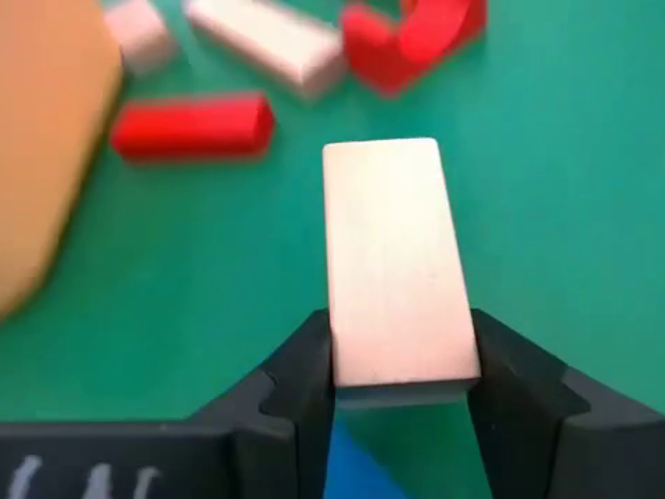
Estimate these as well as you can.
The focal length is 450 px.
Range to the surface at (331, 64)? 209 mm
What depth would a depth sensor at the camera report for the surface at (571, 53)? 191 mm
Give the depth of the surface at (47, 270) relative to the camera. 200 mm
Distance of the surface at (47, 383) from the lens? 171 mm
In this picture, how far from the camera is the surface at (506, 322)? 137 mm
